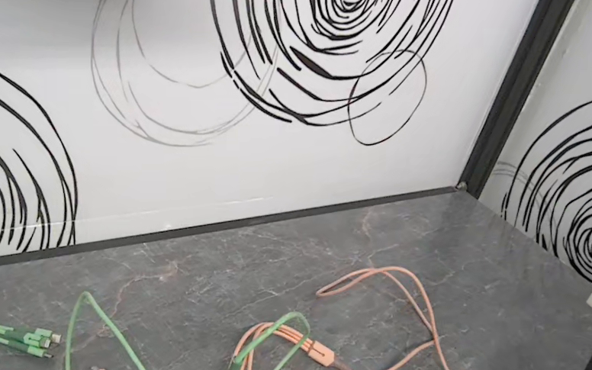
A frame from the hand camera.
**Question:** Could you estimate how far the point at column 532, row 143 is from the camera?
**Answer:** Its depth is about 0.819 m.

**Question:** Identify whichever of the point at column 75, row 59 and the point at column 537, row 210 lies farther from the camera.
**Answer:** I'd go with the point at column 537, row 210.

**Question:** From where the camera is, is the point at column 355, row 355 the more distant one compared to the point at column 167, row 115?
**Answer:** No

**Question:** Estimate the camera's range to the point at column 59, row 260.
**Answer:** Estimated at 0.494 m.

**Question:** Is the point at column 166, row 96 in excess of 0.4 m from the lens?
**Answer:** Yes

